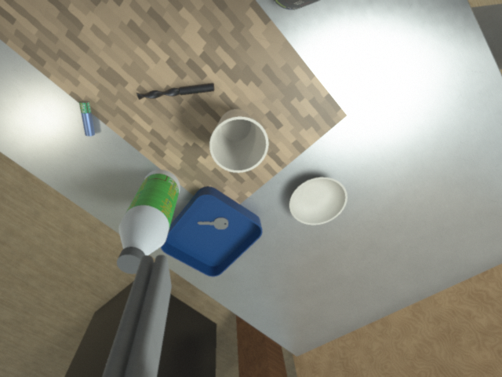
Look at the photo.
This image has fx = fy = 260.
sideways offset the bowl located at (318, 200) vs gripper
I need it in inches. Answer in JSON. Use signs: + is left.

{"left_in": -8.3}

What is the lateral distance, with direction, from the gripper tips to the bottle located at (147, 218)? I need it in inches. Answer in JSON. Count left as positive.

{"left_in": 2.2}

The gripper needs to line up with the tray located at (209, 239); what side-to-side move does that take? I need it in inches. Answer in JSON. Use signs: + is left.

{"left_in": -0.7}

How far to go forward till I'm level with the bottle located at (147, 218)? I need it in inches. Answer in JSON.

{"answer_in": 7.6}

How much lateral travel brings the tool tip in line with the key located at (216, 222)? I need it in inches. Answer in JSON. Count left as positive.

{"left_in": -1.3}

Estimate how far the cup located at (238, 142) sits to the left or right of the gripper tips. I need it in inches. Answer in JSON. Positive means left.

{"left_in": -2.6}

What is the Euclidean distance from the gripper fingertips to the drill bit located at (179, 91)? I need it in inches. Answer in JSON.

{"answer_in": 12.3}

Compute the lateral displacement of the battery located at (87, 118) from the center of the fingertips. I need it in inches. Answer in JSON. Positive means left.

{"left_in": 6.3}

